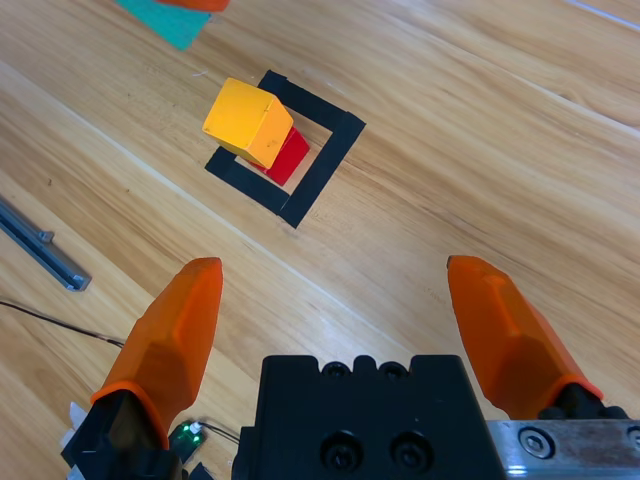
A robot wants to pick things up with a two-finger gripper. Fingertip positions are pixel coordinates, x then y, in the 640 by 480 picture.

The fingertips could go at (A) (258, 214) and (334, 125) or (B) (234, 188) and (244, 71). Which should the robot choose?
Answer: B

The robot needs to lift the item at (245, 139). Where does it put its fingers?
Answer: [[237, 173], [274, 89]]

